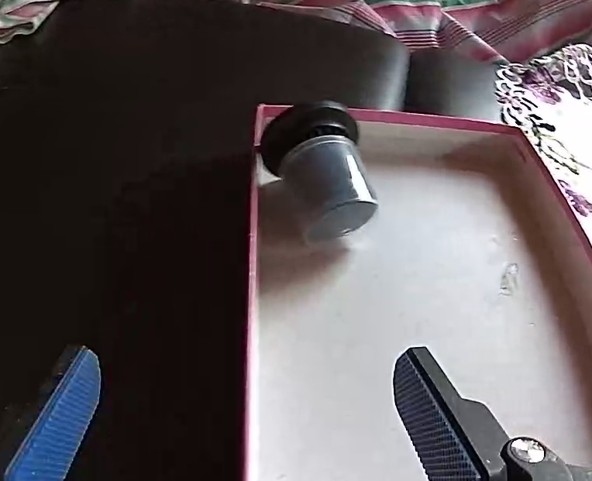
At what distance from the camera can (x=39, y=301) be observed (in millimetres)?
215

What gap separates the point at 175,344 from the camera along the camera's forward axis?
0.21 metres

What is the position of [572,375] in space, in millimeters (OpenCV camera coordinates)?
(143, 69, 209)

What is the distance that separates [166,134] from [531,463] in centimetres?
30.0

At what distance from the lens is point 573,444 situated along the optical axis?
0.18 metres

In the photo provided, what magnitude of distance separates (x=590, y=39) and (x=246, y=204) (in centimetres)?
58.9

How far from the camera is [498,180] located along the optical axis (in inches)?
12.03

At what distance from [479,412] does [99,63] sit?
0.41m

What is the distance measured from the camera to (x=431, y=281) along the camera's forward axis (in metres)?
0.24

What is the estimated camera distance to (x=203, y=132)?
32.0 cm

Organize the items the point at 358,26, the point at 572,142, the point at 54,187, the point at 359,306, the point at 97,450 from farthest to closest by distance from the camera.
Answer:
1. the point at 358,26
2. the point at 572,142
3. the point at 54,187
4. the point at 359,306
5. the point at 97,450

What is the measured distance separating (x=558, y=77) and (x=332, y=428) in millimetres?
446

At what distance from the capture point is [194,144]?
0.31 m

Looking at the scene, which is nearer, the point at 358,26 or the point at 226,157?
the point at 226,157

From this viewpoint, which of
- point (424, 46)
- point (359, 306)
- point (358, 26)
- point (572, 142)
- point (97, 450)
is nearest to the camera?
point (97, 450)

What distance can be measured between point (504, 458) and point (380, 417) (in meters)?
0.12

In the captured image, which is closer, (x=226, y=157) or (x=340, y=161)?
(x=340, y=161)

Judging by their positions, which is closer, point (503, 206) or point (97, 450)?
point (97, 450)

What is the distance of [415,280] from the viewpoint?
0.792ft

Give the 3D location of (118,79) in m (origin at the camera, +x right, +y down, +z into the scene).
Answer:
(-0.147, -0.135, 0.363)

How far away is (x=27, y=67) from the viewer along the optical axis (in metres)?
0.37

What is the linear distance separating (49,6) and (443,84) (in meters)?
0.45

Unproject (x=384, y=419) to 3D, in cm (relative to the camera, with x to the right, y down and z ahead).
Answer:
(3.9, 7.5, 19.0)
